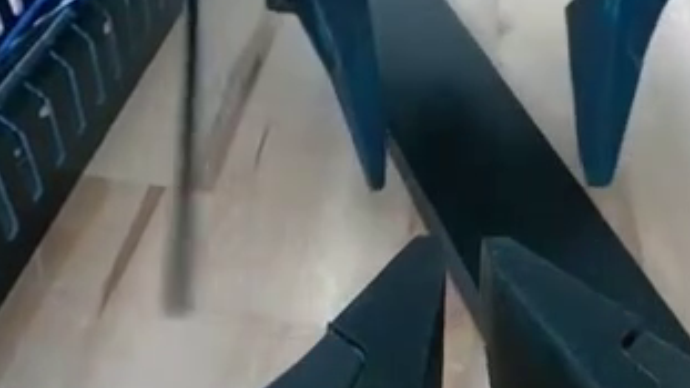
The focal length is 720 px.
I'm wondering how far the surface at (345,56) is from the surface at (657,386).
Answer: 15.9 cm
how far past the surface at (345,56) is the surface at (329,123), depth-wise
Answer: 4.6 cm
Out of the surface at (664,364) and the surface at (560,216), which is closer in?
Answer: the surface at (664,364)
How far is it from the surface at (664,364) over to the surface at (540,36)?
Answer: 25.0 cm
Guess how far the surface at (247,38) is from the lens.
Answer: 28.6 cm
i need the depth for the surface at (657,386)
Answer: 6.2 cm
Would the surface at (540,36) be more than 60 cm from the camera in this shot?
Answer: no
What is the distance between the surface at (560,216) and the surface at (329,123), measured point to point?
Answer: 8.5 cm
